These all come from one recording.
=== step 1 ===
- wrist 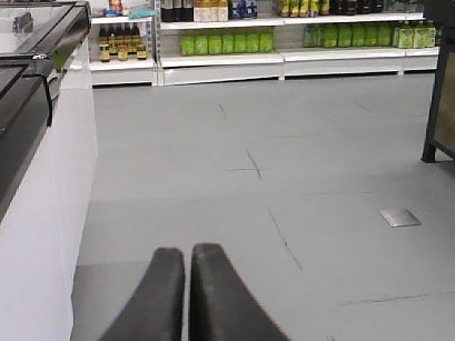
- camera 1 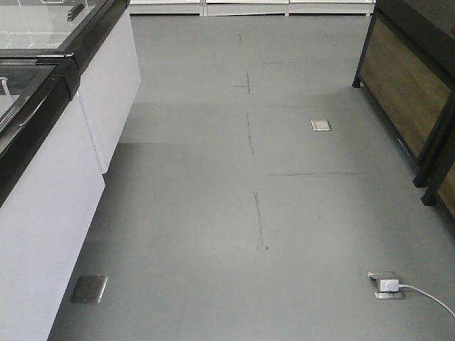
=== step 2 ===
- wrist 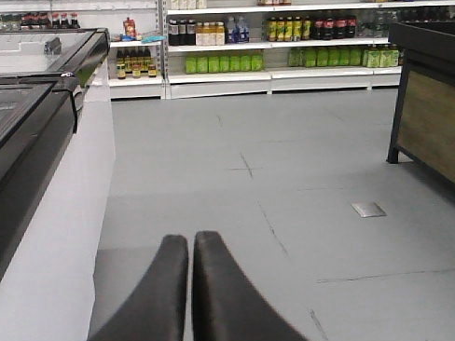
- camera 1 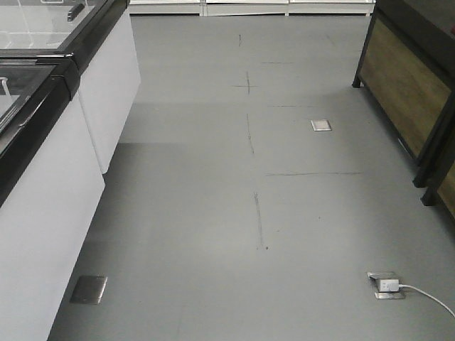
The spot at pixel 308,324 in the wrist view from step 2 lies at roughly five feet from the camera.
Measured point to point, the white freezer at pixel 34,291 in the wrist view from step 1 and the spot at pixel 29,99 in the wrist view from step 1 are one foot apart.
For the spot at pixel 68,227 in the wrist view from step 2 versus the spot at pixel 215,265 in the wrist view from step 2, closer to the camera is the spot at pixel 215,265 in the wrist view from step 2.
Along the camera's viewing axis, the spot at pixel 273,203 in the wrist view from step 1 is seven feet out.
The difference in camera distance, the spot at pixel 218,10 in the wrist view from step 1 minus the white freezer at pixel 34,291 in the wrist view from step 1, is ten feet.
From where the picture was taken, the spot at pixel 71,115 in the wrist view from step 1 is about four feet away.
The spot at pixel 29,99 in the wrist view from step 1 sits two feet from the camera.
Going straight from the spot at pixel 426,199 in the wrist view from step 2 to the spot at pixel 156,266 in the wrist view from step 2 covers eight feet.
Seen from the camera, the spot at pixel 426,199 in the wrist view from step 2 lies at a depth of seven feet.
